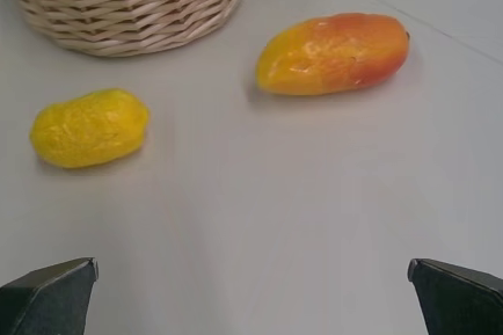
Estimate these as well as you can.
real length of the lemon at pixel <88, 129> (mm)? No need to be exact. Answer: Around 75 millimeters
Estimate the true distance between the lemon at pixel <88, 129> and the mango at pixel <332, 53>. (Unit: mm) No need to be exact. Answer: Around 165 millimeters
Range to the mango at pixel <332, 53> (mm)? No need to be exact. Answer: Around 300 millimeters
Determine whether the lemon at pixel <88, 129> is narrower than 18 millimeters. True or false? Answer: False
